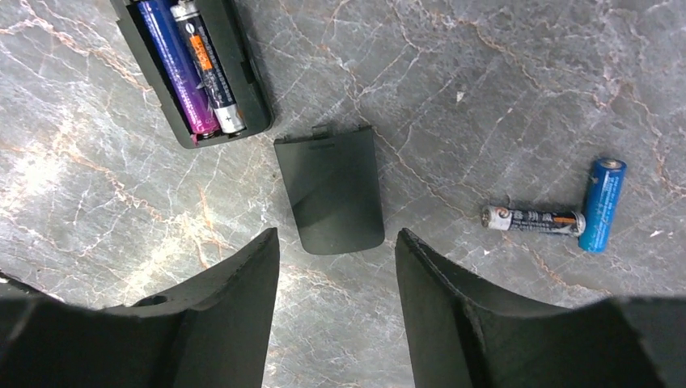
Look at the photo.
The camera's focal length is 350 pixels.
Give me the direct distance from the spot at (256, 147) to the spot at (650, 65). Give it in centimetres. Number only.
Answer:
14.5
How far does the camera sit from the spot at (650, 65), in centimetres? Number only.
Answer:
12.1
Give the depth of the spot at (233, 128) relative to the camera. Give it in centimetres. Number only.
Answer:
12.3
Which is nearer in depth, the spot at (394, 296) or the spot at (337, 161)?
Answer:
spot at (337, 161)
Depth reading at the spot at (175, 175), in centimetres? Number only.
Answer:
14.8
